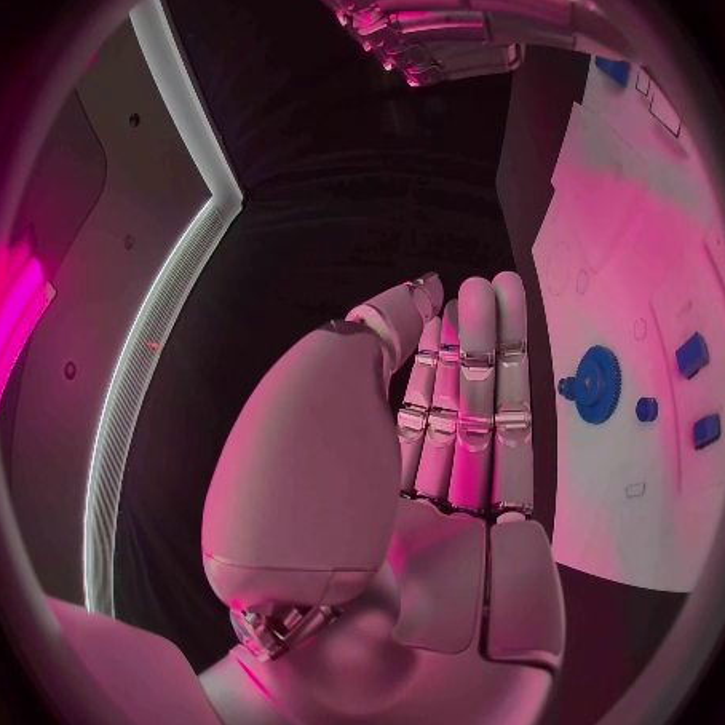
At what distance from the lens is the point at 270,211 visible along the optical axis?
1197mm

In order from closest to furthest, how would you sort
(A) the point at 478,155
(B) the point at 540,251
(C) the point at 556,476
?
(C) the point at 556,476 < (B) the point at 540,251 < (A) the point at 478,155

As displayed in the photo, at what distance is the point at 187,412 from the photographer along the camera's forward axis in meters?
0.825

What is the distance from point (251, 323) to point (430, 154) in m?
1.108

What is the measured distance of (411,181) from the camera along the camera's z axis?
3.230ft

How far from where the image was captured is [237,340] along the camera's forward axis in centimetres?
89.0

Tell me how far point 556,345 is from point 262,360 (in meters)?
0.897

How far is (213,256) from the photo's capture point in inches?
47.48

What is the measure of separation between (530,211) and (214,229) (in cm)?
173.0

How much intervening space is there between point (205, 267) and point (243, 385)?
90.4 cm

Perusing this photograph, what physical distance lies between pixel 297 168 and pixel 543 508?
1.640 metres

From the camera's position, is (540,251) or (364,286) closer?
(540,251)

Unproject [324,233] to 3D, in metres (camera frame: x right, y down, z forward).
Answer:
(-0.187, -0.507, 0.987)

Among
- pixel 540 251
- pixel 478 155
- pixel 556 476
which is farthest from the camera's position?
pixel 478 155

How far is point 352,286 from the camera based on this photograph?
2.757 ft

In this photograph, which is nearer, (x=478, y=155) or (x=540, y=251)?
(x=540, y=251)

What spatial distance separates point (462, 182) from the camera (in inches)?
36.07

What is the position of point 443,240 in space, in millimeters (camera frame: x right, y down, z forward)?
(339, -419, 827)

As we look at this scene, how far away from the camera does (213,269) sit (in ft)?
3.762

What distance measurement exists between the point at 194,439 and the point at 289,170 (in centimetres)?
137.9

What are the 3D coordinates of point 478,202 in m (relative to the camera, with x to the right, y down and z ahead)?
(0.559, -0.635, 0.856)

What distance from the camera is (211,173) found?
1.112m
